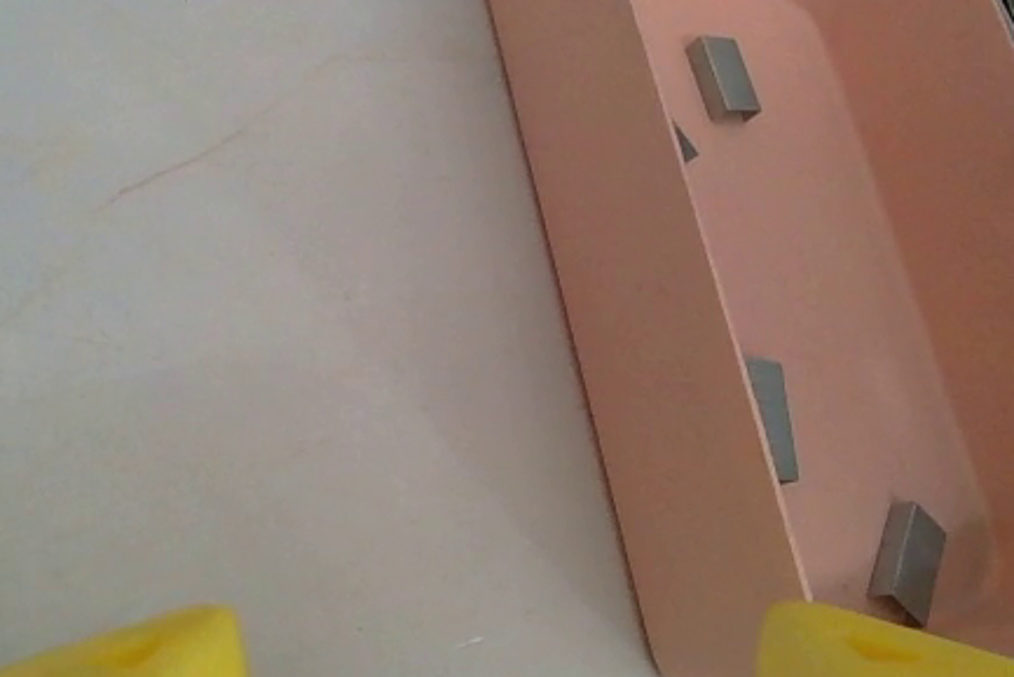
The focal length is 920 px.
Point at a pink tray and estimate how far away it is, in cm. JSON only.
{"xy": [884, 237], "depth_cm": 24.2}
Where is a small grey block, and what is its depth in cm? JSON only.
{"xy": [722, 73], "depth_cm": 21.8}
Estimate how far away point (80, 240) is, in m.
0.133
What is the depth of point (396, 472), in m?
0.148
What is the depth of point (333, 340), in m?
0.149
